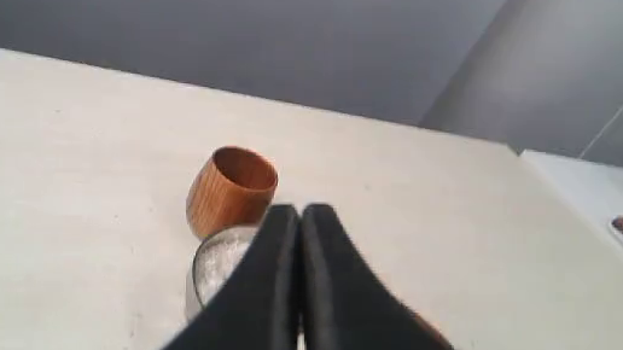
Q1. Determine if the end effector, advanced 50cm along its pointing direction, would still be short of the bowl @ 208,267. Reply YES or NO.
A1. NO

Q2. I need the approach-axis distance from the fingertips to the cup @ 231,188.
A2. Approximately 14.2in

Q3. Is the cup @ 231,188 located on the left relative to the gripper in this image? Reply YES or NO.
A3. YES

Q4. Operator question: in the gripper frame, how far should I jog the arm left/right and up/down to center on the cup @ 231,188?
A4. Left 2.2in and down 7.6in

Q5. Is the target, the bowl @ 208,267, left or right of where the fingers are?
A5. Left

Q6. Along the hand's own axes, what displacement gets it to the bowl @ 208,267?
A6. Left 2.6in, down 8.5in and forward 11.1in

